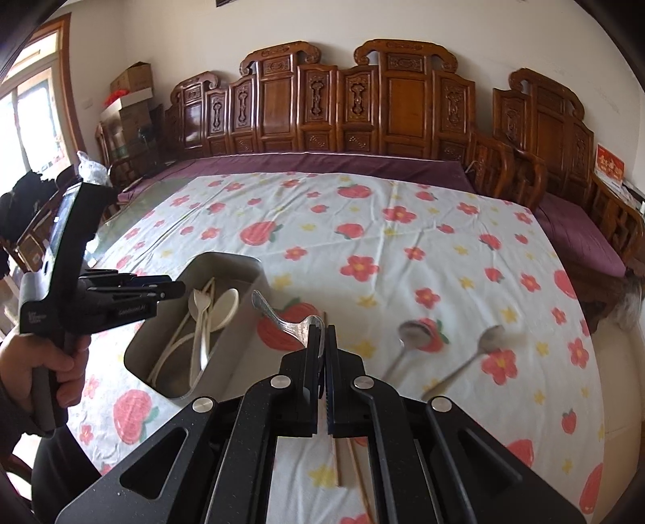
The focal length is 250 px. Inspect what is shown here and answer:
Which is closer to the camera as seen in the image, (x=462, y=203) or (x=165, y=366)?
(x=165, y=366)

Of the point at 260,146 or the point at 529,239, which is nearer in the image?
the point at 529,239

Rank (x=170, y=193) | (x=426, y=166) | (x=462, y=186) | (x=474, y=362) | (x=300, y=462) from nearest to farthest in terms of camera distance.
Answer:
(x=300, y=462), (x=474, y=362), (x=170, y=193), (x=462, y=186), (x=426, y=166)

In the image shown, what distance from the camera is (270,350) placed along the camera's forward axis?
280 mm

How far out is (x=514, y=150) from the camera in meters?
0.574

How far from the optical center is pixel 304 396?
77 millimetres

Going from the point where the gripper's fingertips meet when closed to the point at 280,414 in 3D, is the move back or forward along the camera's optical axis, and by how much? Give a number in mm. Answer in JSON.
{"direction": "back", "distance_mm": 61}

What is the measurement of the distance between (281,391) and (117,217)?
971mm

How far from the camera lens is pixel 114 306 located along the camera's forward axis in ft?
0.415

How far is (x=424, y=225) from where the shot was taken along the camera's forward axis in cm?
44.5

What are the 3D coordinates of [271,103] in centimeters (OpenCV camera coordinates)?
(-28.4, -96.2, 116.4)

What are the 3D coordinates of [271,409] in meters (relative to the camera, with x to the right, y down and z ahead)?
(-0.015, 0.041, 0.066)

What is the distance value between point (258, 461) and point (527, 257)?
0.524 metres

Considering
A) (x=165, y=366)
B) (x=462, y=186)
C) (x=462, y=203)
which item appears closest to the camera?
(x=165, y=366)

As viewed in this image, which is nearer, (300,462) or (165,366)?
(300,462)

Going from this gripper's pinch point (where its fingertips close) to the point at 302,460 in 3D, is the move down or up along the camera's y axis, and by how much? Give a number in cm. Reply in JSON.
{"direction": "down", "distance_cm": 14.1}

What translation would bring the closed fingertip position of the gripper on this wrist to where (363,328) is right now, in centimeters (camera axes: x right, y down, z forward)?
(5.1, 3.2, 16.4)

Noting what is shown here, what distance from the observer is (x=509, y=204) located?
1.662ft

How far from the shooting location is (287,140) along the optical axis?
1.253m

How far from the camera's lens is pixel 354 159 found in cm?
105.6

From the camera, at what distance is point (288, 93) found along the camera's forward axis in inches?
43.55

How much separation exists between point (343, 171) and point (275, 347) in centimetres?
84.4

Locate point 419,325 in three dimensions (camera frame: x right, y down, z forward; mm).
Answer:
(121, 65, 286)

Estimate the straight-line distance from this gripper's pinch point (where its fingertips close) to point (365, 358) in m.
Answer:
0.155

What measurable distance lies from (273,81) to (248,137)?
1.258ft

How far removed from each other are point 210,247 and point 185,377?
0.267m

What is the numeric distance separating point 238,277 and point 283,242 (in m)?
0.112
